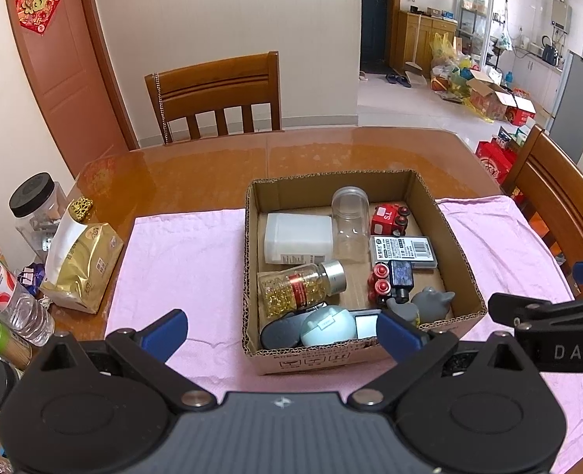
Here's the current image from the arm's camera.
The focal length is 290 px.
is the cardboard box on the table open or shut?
open at the top
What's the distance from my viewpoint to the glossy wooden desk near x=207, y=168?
approximately 54.5cm
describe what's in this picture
Black gripper parts with blue pads are in front of a wooden table with a pink cloth and a cardboard box of assorted containers and small objects, with chairs around it and a cluttered room behind.
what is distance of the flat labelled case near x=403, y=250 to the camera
approximately 35.8cm
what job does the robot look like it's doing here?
It looks like it's picking items out of, or packing them into, a box on the table.
